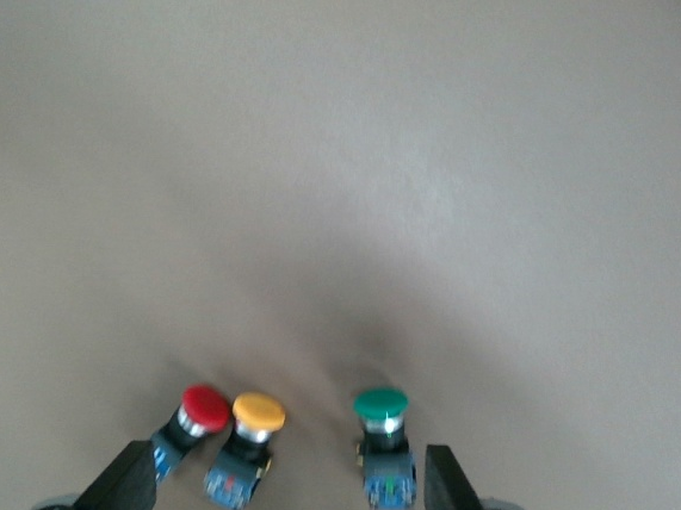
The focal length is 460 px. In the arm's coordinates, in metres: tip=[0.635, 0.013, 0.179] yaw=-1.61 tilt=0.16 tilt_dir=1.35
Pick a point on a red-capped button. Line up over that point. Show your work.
Red-capped button: pixel (206, 405)
Spot straight below the gripper: (346, 348)
Error right in the picture: about -0.099 m
Error up in the picture: about -0.039 m
Picture right, in the arm's axes = (cos(yaw), sin(yaw)) = (cos(-1.61), sin(-1.61)) = (-0.039, -0.999)
Picture up, in the arm's axes = (-sin(yaw), cos(yaw)) = (0.999, -0.039)
Move = error right * picture right + error up * picture up = -0.099 * (-0.039, -0.999) + (-0.039) * (0.999, -0.039) = (-0.035, 0.100) m
Target = tip + move = (0.635, 0.013) + (-0.035, 0.100) = (0.600, 0.113) m
Distance to move = sqrt((-0.035)^2 + 0.100^2) = 0.106 m
Lined up before the move (within 0.02 m)? 0.106 >= 0.02, so no
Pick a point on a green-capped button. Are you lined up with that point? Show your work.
Green-capped button: pixel (382, 404)
Spot straight below the gripper: (346, 348)
Error right in the picture: about 0.026 m
Error up in the picture: about -0.033 m
Picture right, in the arm's axes = (cos(yaw), sin(yaw)) = (cos(-1.61), sin(-1.61)) = (-0.039, -0.999)
Picture up, in the arm's axes = (-sin(yaw), cos(yaw)) = (0.999, -0.039)
Move = error right * picture right + error up * picture up = 0.026 * (-0.039, -0.999) + (-0.033) * (0.999, -0.039) = (-0.034, -0.025) m
Target = tip + move = (0.635, 0.013) + (-0.034, -0.025) = (0.601, -0.012) m
Distance to move = sqrt((-0.034)^2 + (-0.025)^2) = 0.042 m
Lined up (within 0.02 m)? 0.042 >= 0.02, so no
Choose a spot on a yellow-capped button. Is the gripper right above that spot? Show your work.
Yellow-capped button: pixel (259, 411)
Spot straight below the gripper: (346, 348)
Error right in the picture: about -0.060 m
Error up in the picture: about -0.042 m
Picture right, in the arm's axes = (cos(yaw), sin(yaw)) = (cos(-1.61), sin(-1.61)) = (-0.039, -0.999)
Picture up, in the arm's axes = (-sin(yaw), cos(yaw)) = (0.999, -0.039)
Move = error right * picture right + error up * picture up = -0.060 * (-0.039, -0.999) + (-0.042) * (0.999, -0.039) = (-0.040, 0.062) m
Target = tip + move = (0.635, 0.013) + (-0.040, 0.062) = (0.595, 0.075) m
Distance to move = sqrt((-0.040)^2 + 0.062^2) = 0.074 m
Lined up (within 0.02 m)? 0.074 >= 0.02, so no
